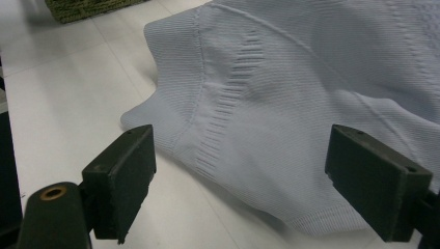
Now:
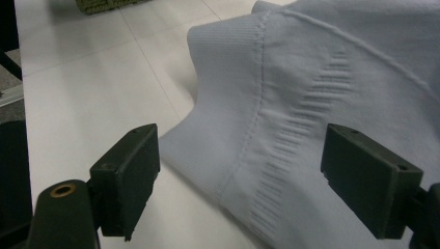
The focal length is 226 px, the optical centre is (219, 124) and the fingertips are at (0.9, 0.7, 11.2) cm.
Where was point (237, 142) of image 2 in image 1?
[187, 110]
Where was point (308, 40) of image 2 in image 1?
[230, 24]
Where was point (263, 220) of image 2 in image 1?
[205, 162]
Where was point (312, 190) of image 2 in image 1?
[243, 137]
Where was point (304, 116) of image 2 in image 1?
[235, 83]
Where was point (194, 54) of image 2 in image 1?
[150, 45]
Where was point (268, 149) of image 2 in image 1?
[211, 113]
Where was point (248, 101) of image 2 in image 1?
[195, 78]
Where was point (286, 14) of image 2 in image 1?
[213, 6]
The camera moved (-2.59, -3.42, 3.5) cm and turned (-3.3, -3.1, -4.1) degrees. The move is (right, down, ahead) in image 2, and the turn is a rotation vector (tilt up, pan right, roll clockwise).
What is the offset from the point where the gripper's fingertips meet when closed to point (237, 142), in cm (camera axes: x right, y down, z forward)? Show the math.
Same point in image 1: (187, 110)
Lens distortion: small
With the camera's turn undone = (187, 110) rotated by (3.3, 3.1, 4.1) degrees = (201, 95)
Parallax in y = 95 − 142 = -47 px
Pixels from centre = 95 − 124 = -29 px
Depth = (focal length × move down − pixels from centre × move ahead) ÷ parallax = (226 × (-3.42) − (-29) × 3.5) ÷ (-47) = (-772.92 − (-101.5)) ÷ (-47) = -671.42 ÷ (-47) = 14.3 cm
Right of the camera = (x − centre x) × depth ÷ focal length = (237 − 219) × 14.3 ÷ 226 = 1.1 cm
Down from the camera = (y − centre y) × depth ÷ focal length = (142 − 124) × 14.3 ÷ 226 = 1.1 cm
From the fingertips = (right, down, depth) − fingertips = (1.1, 1.1, 14.3) − (0.9, 0.7, 11.2) = (0.2, 0.4, 3.1) cm
Between the fingers? no
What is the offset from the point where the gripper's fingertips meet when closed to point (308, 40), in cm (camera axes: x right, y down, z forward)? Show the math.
Same point in image 1: (230, 24)
Lens distortion: small
With the camera's turn undone = (230, 24) rotated by (3.3, 3.1, 4.1) degrees = (251, 9)
Parallax in x = 251 − 308 = -57 px
Pixels from centre = 251 − 219 = 32 px
Depth = (focal length × move right − pixels from centre × move ahead) ÷ parallax = (226 × (-2.59) − 32 × 3.5) ÷ (-57) = (-585.34 − 112) ÷ (-57) = -697.34 ÷ (-57) = 12.2 cm
Right of the camera = (x − centre x) × depth ÷ focal length = (308 − 219) × 12.2 ÷ 226 = 4.8 cm
Down from the camera = (y − centre y) × depth ÷ focal length = (40 − 124) × 12.2 ÷ 226 = -4.5 cm
From the fingertips = (right, down, depth) − fingertips = (4.8, -4.5, 12.2) − (0.9, 0.7, 11.2) = (3.9, -5.2, 1.0) cm
Between the fingers? no
